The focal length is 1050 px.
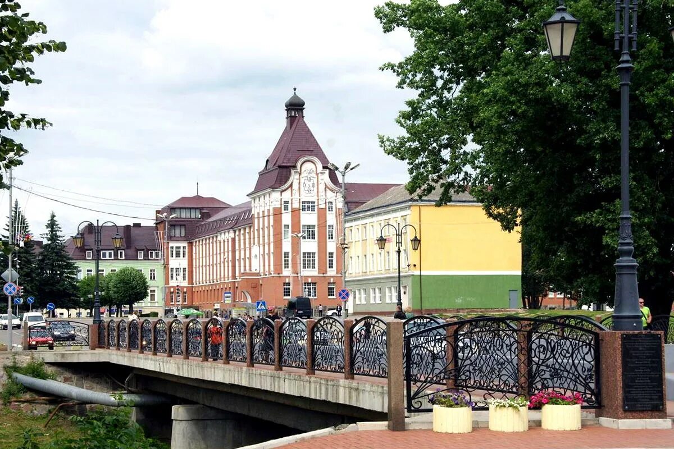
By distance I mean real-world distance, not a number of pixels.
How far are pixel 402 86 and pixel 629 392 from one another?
25999mm

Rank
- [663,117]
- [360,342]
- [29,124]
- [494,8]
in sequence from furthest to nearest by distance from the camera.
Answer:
[494,8]
[663,117]
[360,342]
[29,124]

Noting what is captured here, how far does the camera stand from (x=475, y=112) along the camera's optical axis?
36000 mm

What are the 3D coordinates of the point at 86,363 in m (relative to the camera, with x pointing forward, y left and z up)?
(39.22, 9.39, -5.21)

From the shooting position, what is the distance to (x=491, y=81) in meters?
33.2

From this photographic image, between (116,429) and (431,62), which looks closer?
(116,429)

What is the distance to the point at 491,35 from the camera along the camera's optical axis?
3569 centimetres

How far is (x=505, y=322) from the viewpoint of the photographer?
15055mm

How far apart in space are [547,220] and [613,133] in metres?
4.96

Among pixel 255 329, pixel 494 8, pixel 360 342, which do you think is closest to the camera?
pixel 360 342

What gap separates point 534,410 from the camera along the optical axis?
14438mm

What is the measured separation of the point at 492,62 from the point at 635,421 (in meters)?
24.0

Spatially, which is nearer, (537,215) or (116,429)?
(116,429)

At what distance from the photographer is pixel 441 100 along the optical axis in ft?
125

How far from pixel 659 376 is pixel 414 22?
26.0 m

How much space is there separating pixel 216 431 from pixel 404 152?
45.9 ft

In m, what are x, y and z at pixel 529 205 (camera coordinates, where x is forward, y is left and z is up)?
(35.84, -6.59, 0.66)

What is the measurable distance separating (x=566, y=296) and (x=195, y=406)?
48.1m

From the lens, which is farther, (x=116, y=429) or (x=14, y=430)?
(x=14, y=430)

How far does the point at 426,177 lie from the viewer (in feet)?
124

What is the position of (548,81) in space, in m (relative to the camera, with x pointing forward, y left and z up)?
(31.14, -6.30, 4.26)

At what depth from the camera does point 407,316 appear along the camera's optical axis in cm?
3844

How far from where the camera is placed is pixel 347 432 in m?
13.8
